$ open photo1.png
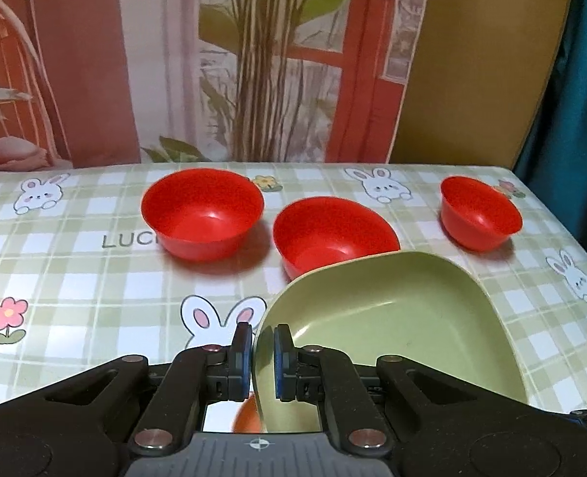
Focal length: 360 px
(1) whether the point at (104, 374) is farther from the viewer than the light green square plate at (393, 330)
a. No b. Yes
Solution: a
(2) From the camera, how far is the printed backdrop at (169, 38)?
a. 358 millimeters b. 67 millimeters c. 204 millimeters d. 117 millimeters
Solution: a
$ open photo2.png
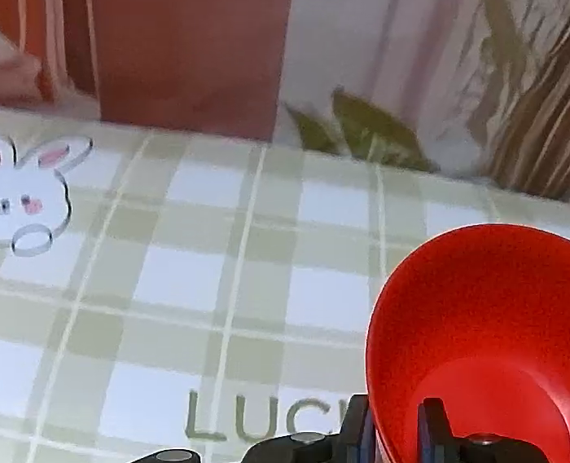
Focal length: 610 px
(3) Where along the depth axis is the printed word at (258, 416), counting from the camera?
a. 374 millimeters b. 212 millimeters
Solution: b
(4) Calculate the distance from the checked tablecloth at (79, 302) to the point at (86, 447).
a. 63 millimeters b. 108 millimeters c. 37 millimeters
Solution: a
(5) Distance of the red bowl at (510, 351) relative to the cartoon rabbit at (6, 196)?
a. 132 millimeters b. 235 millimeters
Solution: b
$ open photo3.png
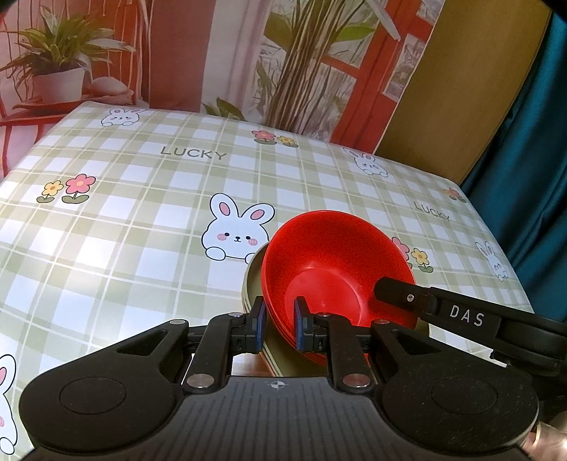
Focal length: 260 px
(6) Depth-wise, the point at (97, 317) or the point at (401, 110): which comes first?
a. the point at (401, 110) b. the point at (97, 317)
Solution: b
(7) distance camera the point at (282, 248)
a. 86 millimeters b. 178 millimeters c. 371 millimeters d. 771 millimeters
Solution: b
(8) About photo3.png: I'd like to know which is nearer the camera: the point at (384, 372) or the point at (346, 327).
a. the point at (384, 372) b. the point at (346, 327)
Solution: a
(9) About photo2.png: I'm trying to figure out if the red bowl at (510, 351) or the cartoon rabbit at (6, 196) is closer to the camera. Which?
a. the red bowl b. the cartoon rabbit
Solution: a
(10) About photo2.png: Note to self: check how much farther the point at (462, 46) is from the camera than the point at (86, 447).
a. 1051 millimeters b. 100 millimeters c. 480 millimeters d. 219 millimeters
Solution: b
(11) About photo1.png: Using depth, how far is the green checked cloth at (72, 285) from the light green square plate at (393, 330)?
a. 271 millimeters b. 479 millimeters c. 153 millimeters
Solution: a
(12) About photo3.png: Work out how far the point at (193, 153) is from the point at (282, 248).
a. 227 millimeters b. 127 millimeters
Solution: a
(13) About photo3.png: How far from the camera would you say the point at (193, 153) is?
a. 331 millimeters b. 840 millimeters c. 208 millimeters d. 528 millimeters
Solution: a
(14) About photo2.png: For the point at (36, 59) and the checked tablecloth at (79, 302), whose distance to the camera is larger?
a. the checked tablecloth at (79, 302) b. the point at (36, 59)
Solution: b
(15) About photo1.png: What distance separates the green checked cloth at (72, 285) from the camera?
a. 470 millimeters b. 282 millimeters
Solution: b
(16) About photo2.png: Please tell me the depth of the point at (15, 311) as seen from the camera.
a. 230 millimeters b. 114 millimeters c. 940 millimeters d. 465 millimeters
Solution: a
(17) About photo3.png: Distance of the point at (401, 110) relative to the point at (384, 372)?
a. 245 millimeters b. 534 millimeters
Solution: b
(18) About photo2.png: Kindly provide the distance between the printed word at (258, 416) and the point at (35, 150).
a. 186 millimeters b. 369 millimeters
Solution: a
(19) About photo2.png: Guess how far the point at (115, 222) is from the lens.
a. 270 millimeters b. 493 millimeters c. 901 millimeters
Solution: a
